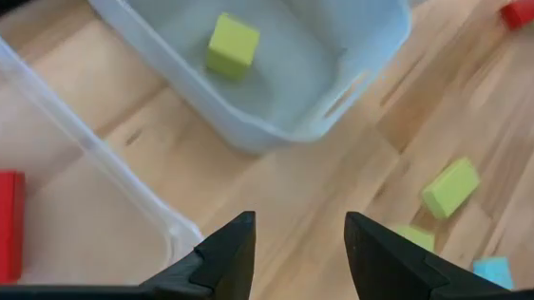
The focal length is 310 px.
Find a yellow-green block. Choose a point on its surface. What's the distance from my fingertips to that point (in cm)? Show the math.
Where the fingertips would meet: at (306, 227), depth ≈ 11.0 cm
Yellow-green block: at (234, 41), depth ≈ 21.5 cm
Forward = object depth − fingertip depth = 21.5 − 11.0 = 10.5 cm
Right of the fingertips ≈ -4.0 cm
Down from the fingertips ≈ -11.2 cm
Straight-line distance = √(forward² + right² + down²) = √(10.5² + (-4.0)² + (-11.2)²) = 15.9 cm
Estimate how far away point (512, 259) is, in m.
0.319
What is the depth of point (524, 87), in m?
0.374
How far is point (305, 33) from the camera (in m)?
0.270
